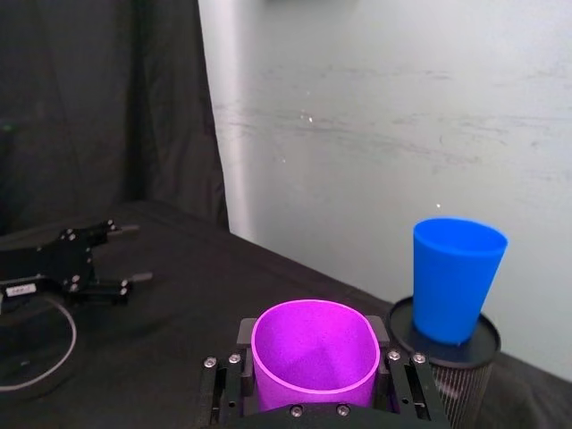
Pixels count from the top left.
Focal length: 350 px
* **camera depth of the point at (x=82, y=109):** 73 cm.
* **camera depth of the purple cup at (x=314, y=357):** 17 cm.
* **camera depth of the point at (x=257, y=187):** 104 cm.
